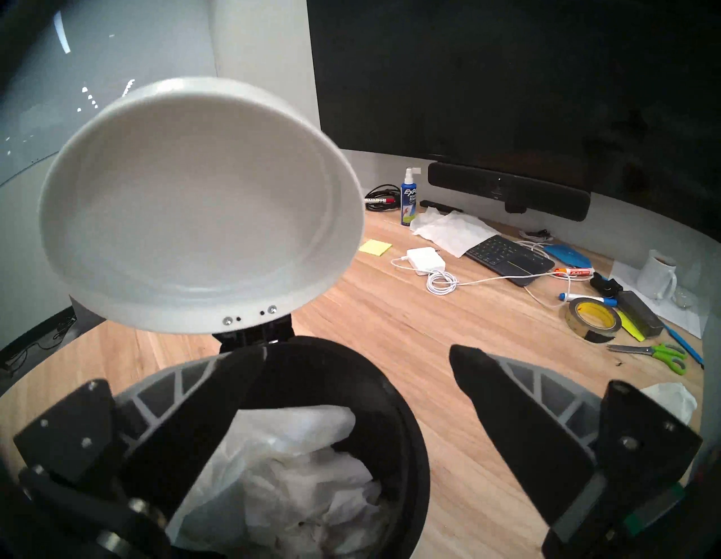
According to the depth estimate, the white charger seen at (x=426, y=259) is seventy centimetres from the camera.
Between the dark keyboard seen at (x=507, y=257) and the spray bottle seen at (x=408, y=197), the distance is thirty-six centimetres.
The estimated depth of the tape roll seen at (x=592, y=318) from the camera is forty-nine centimetres.
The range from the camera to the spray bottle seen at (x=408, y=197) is eighty-eight centimetres.
